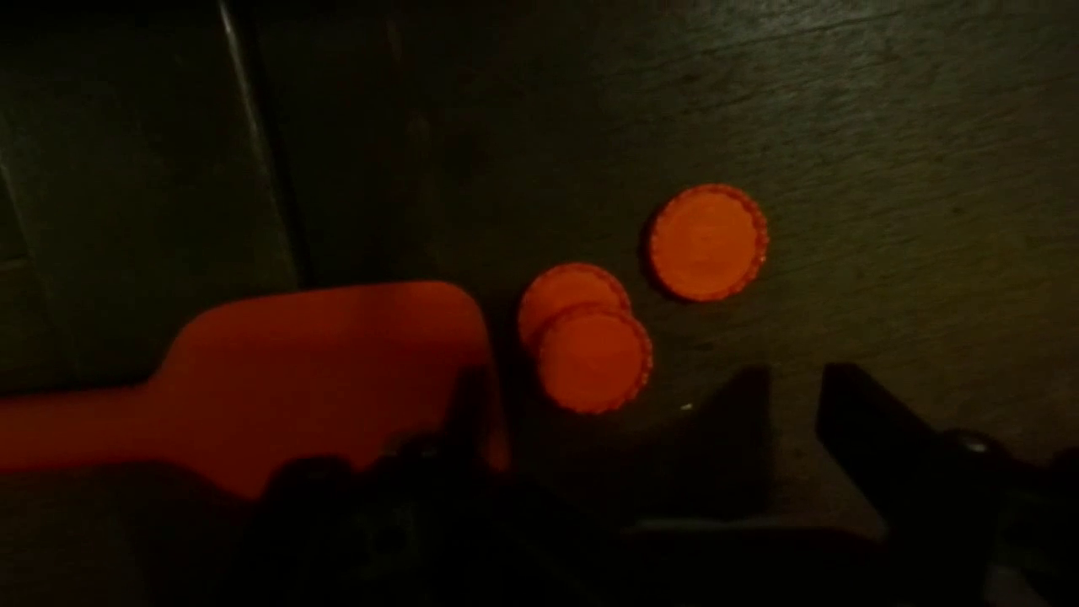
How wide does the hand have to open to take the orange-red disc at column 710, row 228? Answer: 3.2 centimeters.
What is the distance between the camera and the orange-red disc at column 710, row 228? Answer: 16.4 centimeters.
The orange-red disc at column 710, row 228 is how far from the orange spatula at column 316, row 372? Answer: 11.1 centimeters.
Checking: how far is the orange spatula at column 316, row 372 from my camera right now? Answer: 16.3 centimeters.
